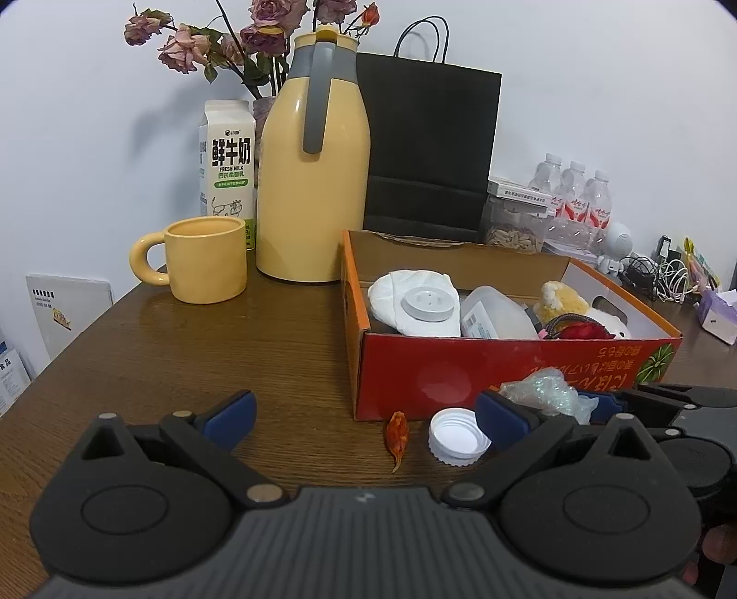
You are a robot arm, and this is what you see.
What's farther from the viewpoint: the yellow plush toy at x=560, y=300 or the black paper bag at x=429, y=148?
Options: the yellow plush toy | the black paper bag
=> the black paper bag
Does the gap between the lens and the grey disc at x=424, y=302 exceed 14 centimeters?
Options: Yes | No
=> Yes
When you look at this picture and think about how far things are from the camera, which would you say is nearer, the brown tabletop at x=231, y=350 or the milk carton at x=228, y=161?
Options: the milk carton | the brown tabletop
=> the brown tabletop
Please report the distance between the lens and the yellow thermos jug at x=316, y=184.
Options: 24 centimeters | 36 centimeters
=> 36 centimeters
Give me the range from the camera to the yellow mug at x=205, y=258.
Options: 32 centimeters | 50 centimeters
=> 32 centimeters
